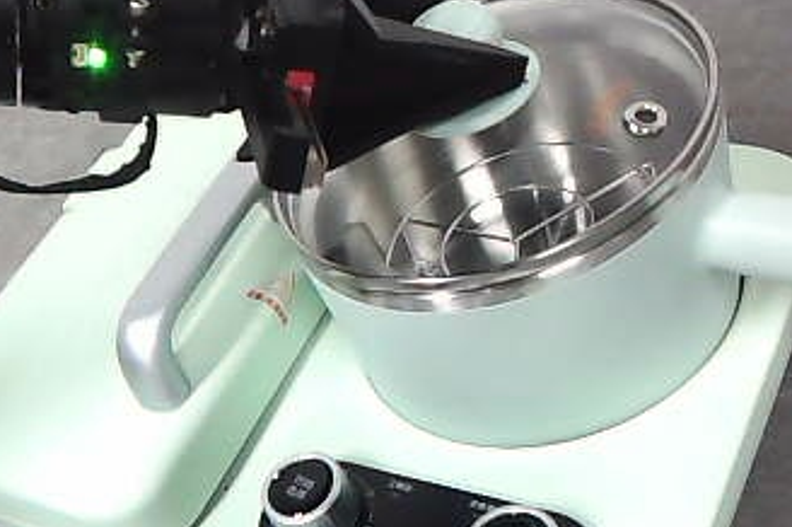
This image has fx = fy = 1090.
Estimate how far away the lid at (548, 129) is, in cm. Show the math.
Actual size ≈ 14.8 cm
Endpoints: (369, 301), (674, 9)
Apparent size = √((674 - 369)² + (301 - 9)²) = 422 px
Depth = focal length × actual size / apparent size = 1090 × 14.8 / 422 = 38.2 cm
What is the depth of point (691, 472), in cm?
36.9
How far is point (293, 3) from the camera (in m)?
0.319
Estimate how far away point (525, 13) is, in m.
0.405
